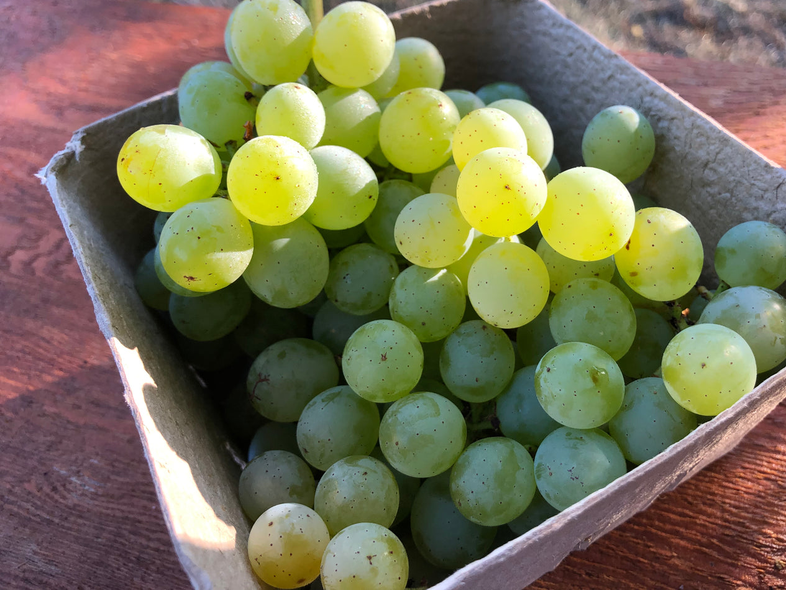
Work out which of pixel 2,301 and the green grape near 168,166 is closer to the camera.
green grape near 168,166
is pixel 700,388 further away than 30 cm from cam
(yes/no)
No
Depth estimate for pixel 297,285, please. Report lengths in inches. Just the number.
6.2
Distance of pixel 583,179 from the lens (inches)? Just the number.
5.8
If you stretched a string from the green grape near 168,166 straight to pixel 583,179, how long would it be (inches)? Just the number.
2.8
